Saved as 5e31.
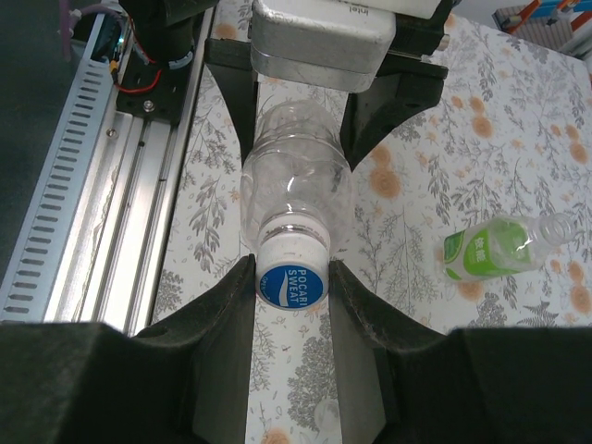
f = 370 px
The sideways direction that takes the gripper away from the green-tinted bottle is left.
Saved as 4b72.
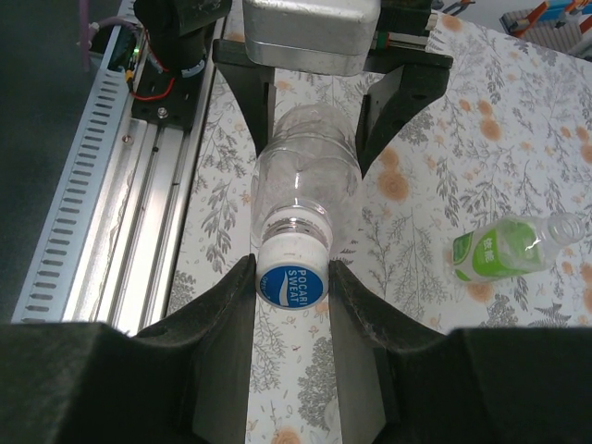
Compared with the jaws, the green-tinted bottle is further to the right in the image.
